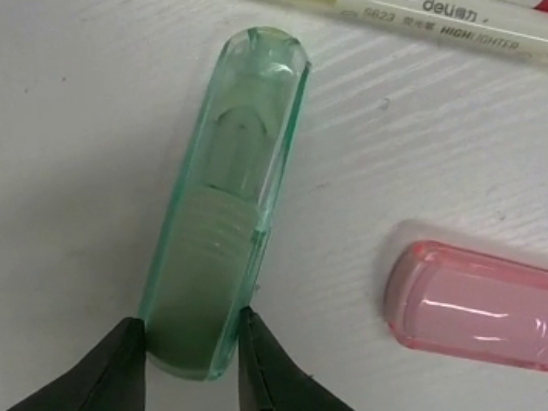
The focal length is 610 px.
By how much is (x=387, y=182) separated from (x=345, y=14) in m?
0.041

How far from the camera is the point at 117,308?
0.158 m

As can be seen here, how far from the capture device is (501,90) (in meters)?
0.151

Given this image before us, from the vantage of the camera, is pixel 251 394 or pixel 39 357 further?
pixel 39 357

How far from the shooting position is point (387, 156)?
0.501ft

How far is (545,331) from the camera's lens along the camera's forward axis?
155 mm

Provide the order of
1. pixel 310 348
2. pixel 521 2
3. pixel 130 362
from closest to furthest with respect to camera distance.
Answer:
pixel 130 362 < pixel 521 2 < pixel 310 348

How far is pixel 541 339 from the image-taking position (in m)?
0.155

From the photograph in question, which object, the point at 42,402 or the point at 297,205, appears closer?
the point at 42,402

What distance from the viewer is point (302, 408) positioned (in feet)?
0.282

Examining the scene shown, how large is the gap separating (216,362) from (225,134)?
5.6cm

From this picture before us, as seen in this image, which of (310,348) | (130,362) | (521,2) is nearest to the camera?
(130,362)

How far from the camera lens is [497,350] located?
155 millimetres

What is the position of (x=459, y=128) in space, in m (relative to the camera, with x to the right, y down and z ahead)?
(0.044, -0.018, 0.152)

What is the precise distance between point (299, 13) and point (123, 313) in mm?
87

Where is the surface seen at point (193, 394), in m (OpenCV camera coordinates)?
(-0.023, 0.053, 0.166)

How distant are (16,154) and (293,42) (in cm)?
7.2

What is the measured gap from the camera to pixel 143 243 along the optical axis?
6.05 inches

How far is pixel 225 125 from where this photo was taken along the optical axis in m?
0.140

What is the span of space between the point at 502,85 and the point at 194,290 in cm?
8.7

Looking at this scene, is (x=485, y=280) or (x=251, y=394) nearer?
(x=251, y=394)

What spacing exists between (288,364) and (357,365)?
0.066 metres

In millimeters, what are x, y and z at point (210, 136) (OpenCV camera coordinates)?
(-15, -16, 141)
